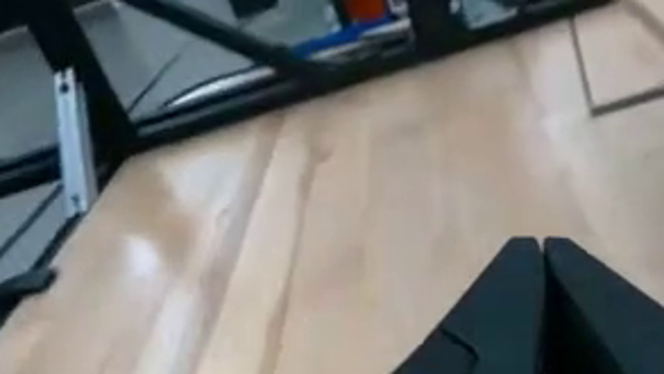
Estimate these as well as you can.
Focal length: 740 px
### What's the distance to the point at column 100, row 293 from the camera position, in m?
0.581

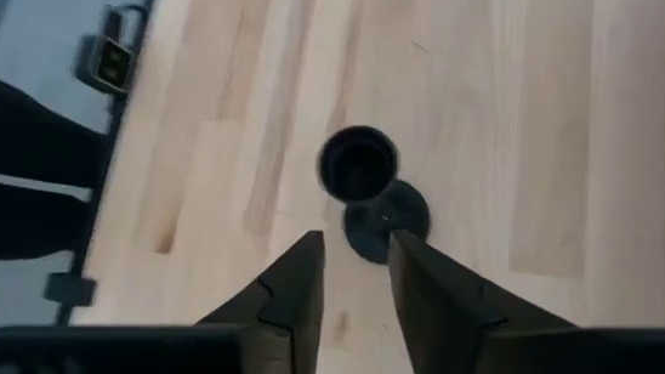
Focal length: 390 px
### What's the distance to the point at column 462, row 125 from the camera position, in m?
0.318

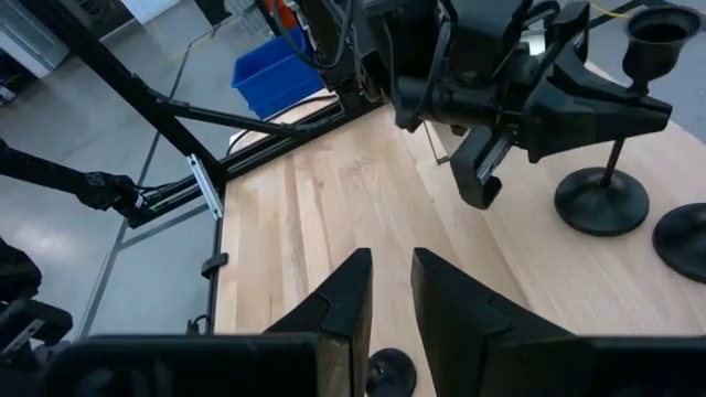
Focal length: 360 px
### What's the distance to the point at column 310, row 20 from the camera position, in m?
0.579

